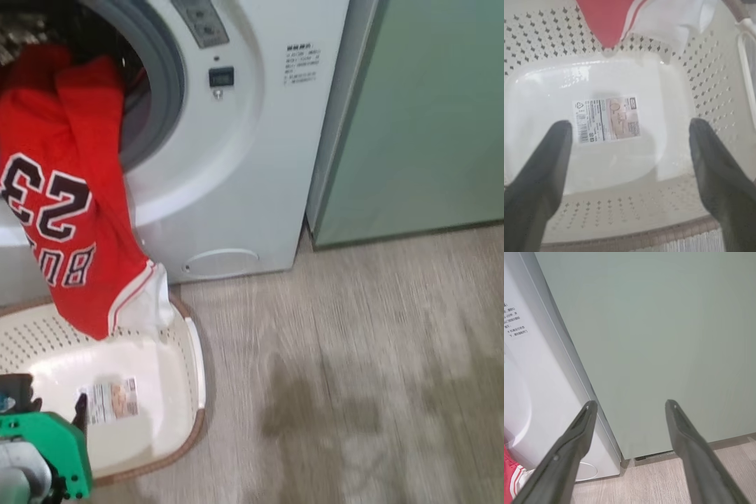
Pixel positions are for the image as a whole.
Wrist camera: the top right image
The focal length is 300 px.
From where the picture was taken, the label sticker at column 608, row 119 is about 0.408 metres away.
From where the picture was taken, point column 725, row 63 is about 0.275 metres away.
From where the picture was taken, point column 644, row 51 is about 0.410 metres away.
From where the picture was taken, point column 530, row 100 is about 0.405 metres away.
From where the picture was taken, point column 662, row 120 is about 0.411 metres away.
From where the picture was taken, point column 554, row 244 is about 0.234 metres away.
